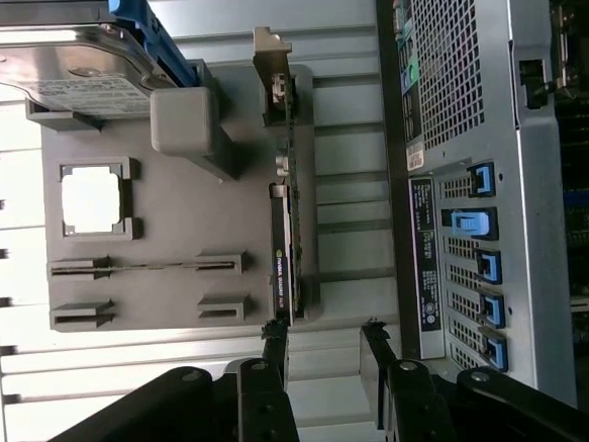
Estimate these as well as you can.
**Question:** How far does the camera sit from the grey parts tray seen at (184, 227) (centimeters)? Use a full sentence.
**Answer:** The camera sees the grey parts tray seen at (184, 227) at a depth of 32.0 cm.

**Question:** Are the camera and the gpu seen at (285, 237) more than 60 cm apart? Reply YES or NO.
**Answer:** NO.

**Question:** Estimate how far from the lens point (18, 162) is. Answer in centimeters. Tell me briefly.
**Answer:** Point (18, 162) has a depth from the camera of 32.8 cm.

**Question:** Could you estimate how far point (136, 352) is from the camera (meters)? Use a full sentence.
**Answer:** The estimated depth of point (136, 352) from the camera is 0.330 m.

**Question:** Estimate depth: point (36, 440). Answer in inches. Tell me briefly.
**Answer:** The camera sees point (36, 440) at a depth of 13.1 in.

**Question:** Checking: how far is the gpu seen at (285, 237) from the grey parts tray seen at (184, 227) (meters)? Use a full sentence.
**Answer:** The grey parts tray seen at (184, 227) lies at a distance from the gpu seen at (285, 237) of about 0.110 m.

